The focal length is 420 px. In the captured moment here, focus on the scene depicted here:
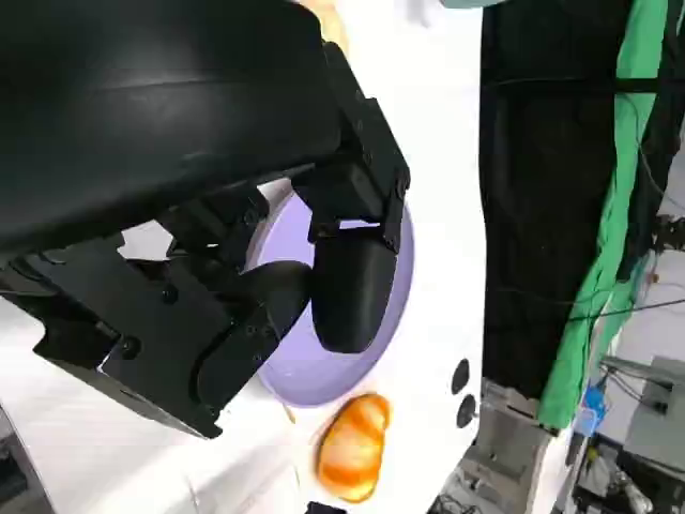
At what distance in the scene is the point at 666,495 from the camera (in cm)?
164.3

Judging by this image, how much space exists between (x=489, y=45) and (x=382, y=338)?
622mm

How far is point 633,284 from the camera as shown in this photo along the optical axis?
114.7 centimetres

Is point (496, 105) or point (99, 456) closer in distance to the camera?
point (99, 456)

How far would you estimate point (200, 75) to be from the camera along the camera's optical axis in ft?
0.207

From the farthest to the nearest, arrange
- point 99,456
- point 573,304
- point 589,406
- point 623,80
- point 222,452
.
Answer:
point 589,406 → point 573,304 → point 623,80 → point 222,452 → point 99,456

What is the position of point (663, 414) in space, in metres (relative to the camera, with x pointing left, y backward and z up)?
(-0.891, -1.178, -0.444)

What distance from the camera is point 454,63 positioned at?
455 mm

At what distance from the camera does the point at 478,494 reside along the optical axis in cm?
168.0

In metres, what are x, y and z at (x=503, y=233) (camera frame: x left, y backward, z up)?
(-0.317, -0.859, 0.051)

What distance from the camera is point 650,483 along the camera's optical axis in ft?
5.480

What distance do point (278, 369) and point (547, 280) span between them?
2.245 ft

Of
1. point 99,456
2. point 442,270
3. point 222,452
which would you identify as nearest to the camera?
point 99,456

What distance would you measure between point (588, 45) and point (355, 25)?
1.832 ft

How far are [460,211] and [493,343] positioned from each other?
0.494 metres

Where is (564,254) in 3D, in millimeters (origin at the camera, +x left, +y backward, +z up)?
(-418, -811, 8)

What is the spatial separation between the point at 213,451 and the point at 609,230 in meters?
0.786

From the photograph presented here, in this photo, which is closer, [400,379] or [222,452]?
[222,452]

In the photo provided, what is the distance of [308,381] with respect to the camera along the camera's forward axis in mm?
346

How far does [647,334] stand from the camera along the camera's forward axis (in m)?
1.567

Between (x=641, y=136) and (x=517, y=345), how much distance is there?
0.473 meters

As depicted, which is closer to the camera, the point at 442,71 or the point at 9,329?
the point at 9,329

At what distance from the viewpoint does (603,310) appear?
89.7 centimetres
